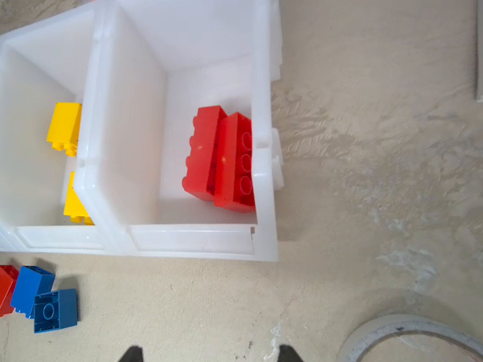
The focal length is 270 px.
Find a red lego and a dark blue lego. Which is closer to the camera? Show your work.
Red lego: at (1, 286), depth ≈ 27.9 cm
Dark blue lego: at (56, 306), depth ≈ 24.5 cm
Depths: 24.5 < 27.9
Answer: dark blue lego
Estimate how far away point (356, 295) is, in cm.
18.2
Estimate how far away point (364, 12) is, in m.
0.212
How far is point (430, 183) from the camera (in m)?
0.178
